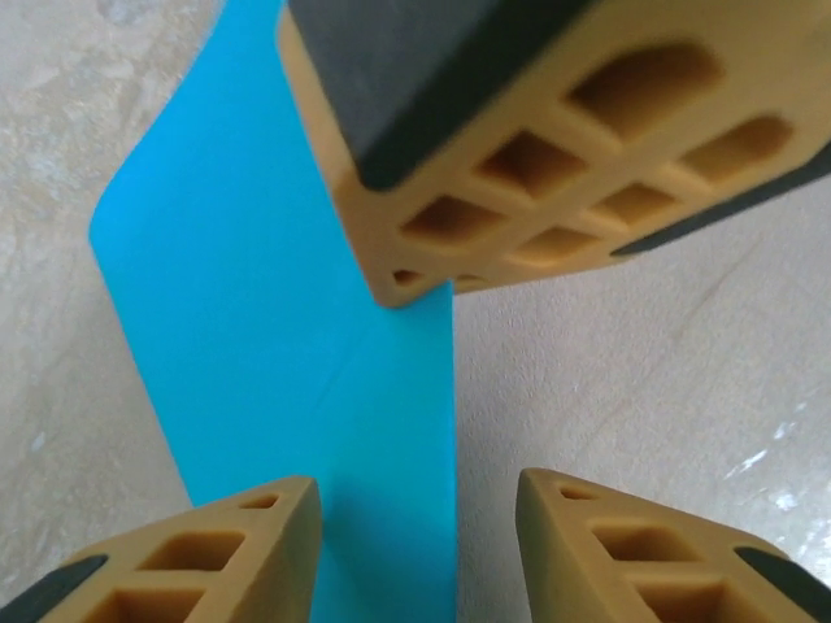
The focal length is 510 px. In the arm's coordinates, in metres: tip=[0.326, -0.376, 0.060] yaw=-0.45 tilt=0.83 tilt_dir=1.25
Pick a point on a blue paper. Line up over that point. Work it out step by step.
Blue paper: at (278, 375)
Going straight down, the gripper lands at: (433, 495)
Offset right in the picture ≈ -0.037 m
Offset up in the picture ≈ 0.028 m
Picture right, in the arm's axes = (cos(yaw), sin(yaw)) = (cos(-0.45), sin(-0.45)) = (0.900, -0.435)
Picture up, in the arm's axes = (-sin(yaw), cos(yaw)) = (0.435, 0.900)
Move = offset right × picture right + offset up × picture up = -0.037 × (0.900, -0.435) + 0.028 × (0.435, 0.900) = (-0.021, 0.041) m
Target = tip + move = (0.326, -0.376) + (-0.021, 0.041) = (0.305, -0.335) m
Distance to move = √((-0.021)² + 0.041²) = 0.046 m
Lined up already (within 0.02 m)? 0.046 ≥ 0.02, so no
